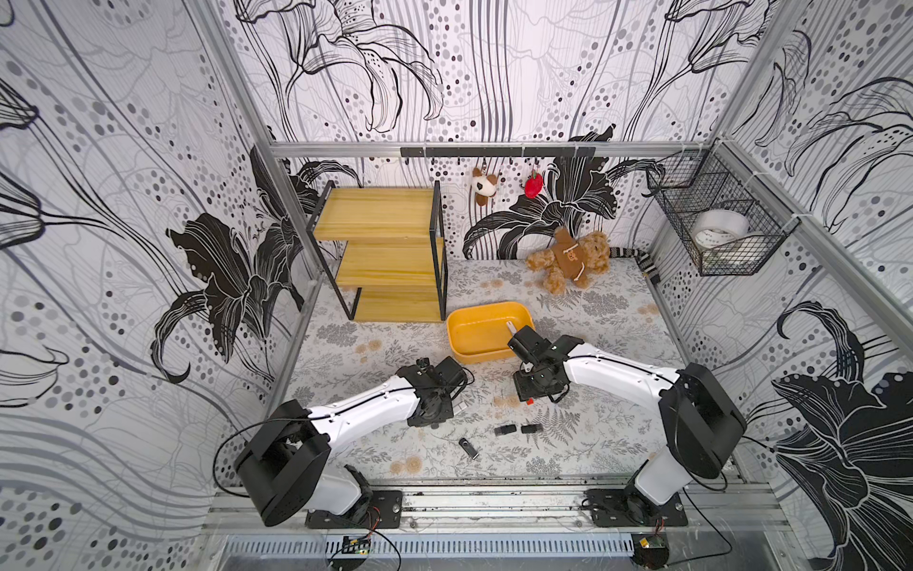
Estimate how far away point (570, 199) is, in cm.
109.6
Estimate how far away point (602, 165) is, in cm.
100.8
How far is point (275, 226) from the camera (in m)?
1.00
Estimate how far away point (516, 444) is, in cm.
84.3
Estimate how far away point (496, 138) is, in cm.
94.1
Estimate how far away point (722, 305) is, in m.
0.93
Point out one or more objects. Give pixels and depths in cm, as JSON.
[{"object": "black silver swivel usb drive", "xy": [471, 451], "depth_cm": 82.5}, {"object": "black usb drive clear cap", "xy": [500, 430], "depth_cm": 86.0}, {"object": "brown teddy bear", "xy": [572, 259], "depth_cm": 113.3}, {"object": "striped black white object", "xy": [644, 260], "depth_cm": 123.1}, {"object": "hanging brown white plush", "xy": [484, 186], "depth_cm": 96.2}, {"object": "hanging red plush", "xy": [534, 185], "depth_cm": 96.3}]
